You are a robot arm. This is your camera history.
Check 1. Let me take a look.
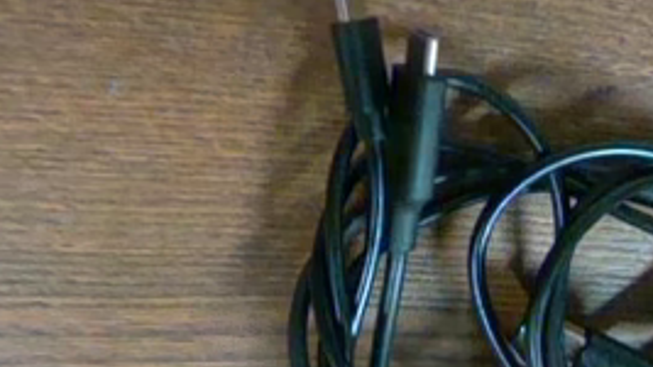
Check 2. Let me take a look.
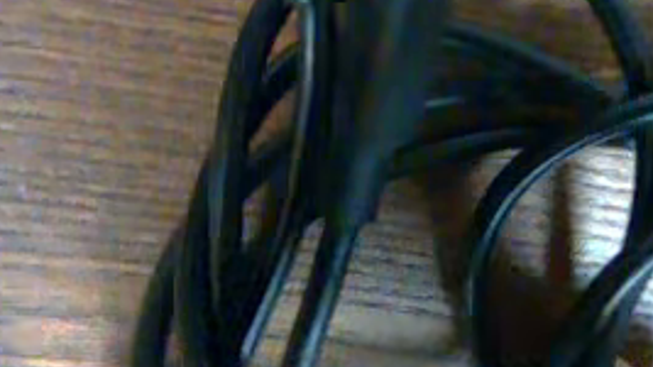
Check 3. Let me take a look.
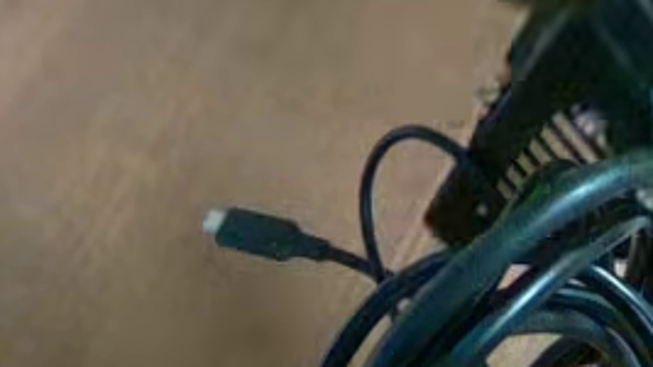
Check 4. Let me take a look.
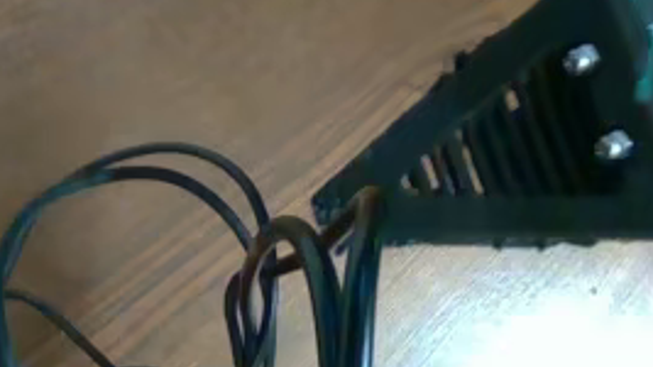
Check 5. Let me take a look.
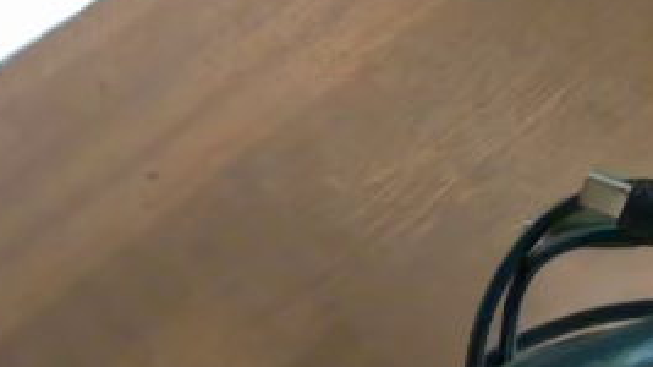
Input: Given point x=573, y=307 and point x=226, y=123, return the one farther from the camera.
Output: point x=226, y=123
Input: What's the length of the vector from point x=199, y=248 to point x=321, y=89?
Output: 11.6 cm
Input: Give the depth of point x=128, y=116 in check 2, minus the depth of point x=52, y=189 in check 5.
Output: -34.3 cm
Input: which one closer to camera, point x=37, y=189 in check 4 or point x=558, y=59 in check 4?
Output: point x=558, y=59 in check 4
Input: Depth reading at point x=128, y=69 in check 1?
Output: 15.5 cm
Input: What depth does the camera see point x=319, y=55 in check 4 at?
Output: 49.5 cm
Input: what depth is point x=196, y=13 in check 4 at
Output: 47.2 cm
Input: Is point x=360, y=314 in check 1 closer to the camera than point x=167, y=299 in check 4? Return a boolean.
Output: true
